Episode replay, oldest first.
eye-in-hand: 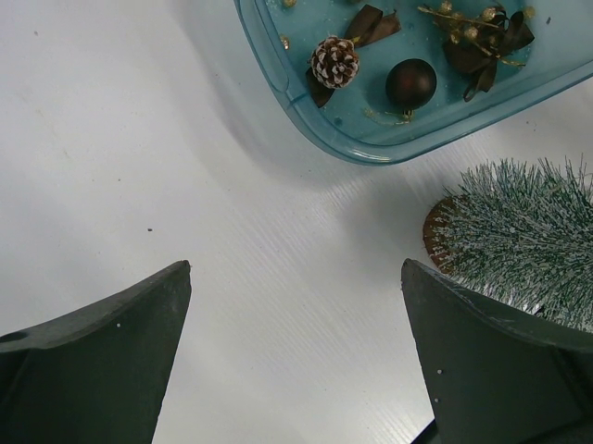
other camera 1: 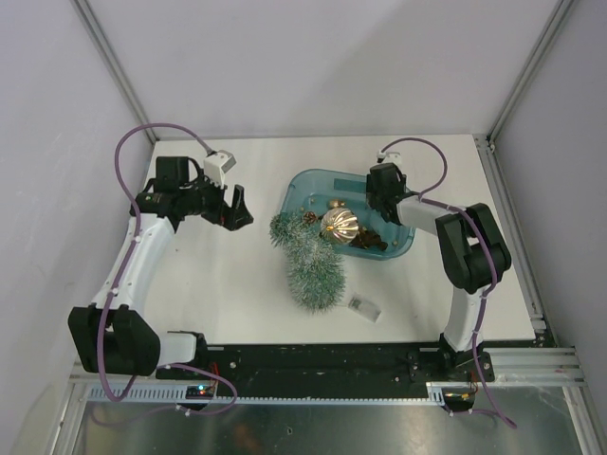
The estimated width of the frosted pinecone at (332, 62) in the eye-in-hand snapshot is 43 millimeters.
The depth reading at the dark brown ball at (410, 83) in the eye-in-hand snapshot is 334 millimeters.
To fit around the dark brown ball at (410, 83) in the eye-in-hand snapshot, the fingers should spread 47 millimeters.
